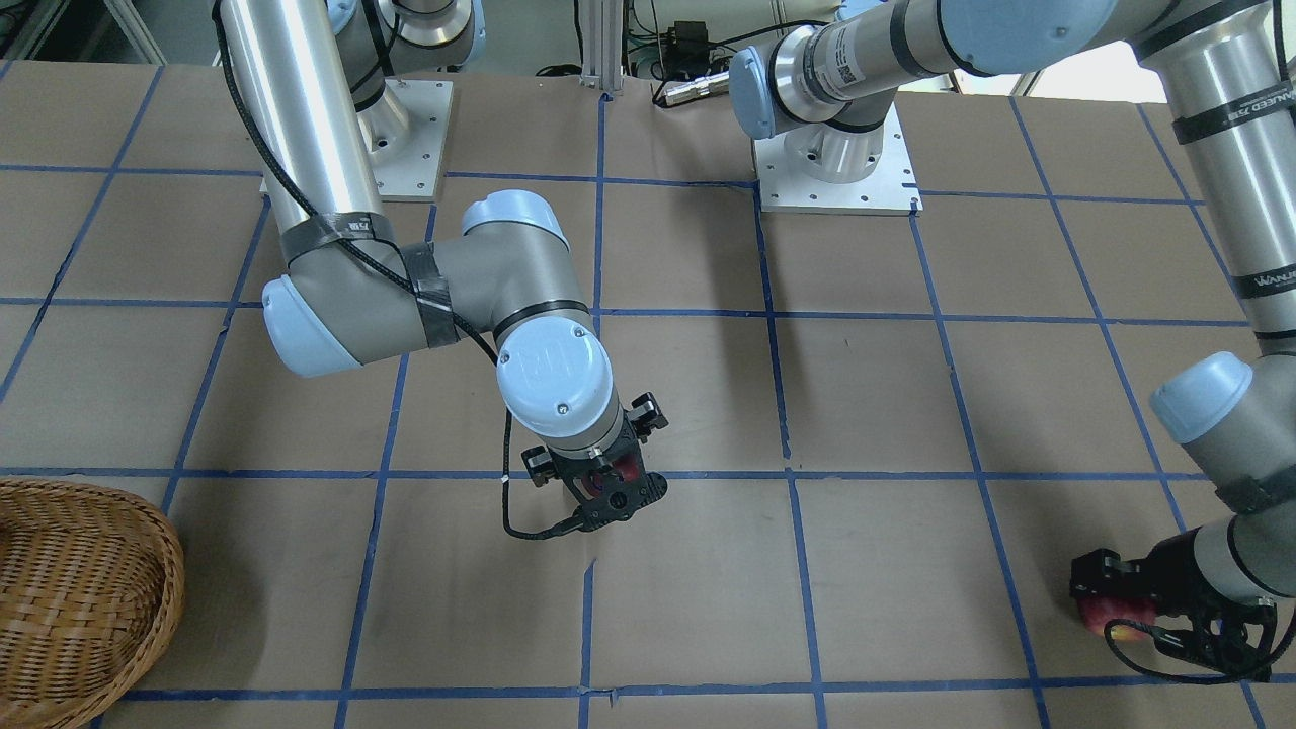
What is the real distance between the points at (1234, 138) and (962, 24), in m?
0.24
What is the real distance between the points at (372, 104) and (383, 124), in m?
0.04
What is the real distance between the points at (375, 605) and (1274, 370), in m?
0.87
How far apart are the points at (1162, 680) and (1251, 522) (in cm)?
30.6
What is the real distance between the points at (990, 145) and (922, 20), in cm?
60.6
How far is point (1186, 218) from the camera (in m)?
1.10
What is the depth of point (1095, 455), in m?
0.90
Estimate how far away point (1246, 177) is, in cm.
58.6
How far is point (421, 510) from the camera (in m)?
0.83
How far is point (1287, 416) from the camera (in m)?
0.54
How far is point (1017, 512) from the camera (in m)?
0.86
